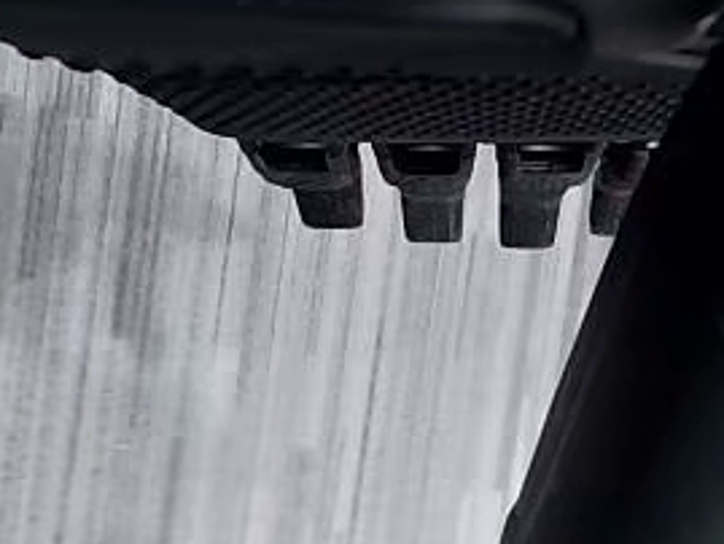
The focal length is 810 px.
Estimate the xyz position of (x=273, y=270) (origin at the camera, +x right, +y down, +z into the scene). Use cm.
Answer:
(-8.2, 0.0, 81.5)

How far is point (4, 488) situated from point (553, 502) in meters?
0.686

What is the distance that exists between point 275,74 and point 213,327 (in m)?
0.717

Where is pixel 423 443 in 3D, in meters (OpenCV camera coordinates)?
(0.079, 0.212, 0.991)

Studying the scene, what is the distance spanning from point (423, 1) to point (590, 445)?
0.034m

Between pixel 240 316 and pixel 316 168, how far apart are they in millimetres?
657

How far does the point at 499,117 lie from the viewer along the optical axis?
0.305 feet

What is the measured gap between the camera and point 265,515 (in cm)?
84.0

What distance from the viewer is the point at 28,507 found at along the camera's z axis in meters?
0.683

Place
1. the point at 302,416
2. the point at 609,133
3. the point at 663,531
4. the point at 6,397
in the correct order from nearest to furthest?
the point at 663,531, the point at 609,133, the point at 6,397, the point at 302,416

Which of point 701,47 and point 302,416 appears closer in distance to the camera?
point 701,47

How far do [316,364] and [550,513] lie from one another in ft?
2.659

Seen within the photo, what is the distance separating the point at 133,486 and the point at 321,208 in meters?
0.628

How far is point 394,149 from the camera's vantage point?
0.431 feet

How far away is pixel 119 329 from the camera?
0.718 m

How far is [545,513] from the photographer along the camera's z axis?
0.205 ft

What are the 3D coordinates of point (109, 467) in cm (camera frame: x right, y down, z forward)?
(-20.8, 16.7, 72.4)

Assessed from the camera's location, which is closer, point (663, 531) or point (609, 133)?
point (663, 531)

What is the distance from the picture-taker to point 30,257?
66.5cm

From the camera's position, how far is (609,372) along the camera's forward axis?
0.186 ft

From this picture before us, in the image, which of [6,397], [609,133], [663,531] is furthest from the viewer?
[6,397]

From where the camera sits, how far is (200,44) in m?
0.066

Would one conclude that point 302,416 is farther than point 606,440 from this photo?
Yes
